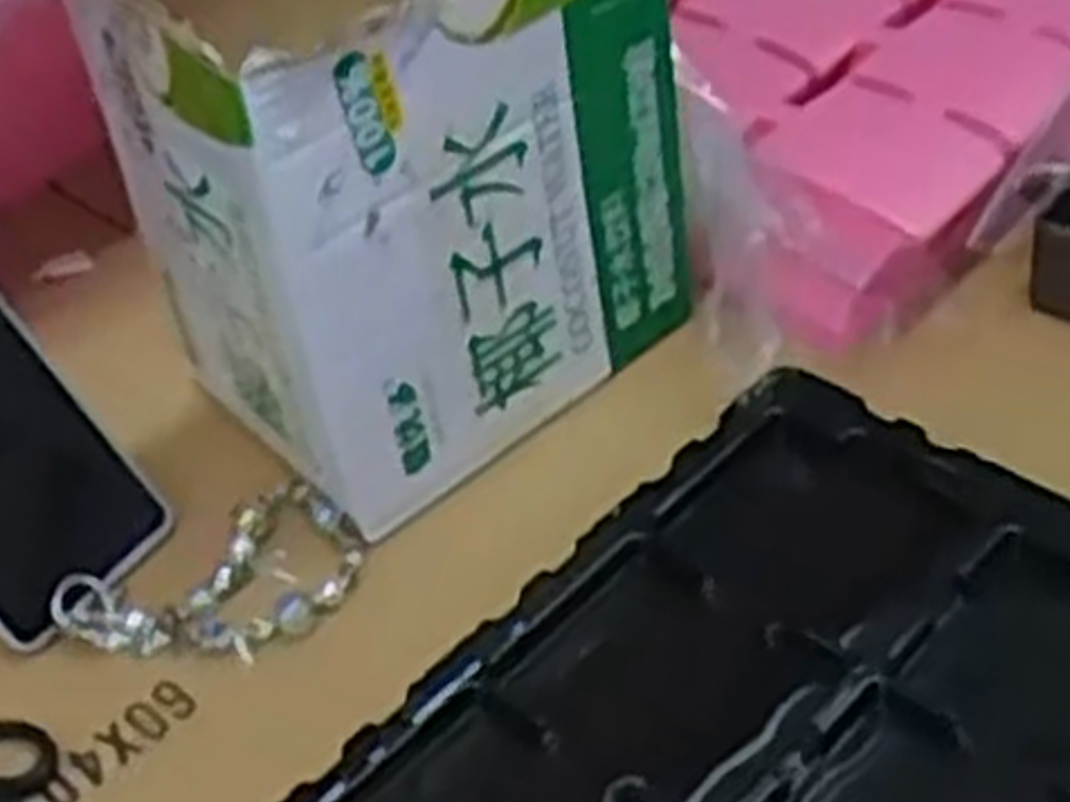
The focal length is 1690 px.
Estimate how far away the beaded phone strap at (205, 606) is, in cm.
62.7
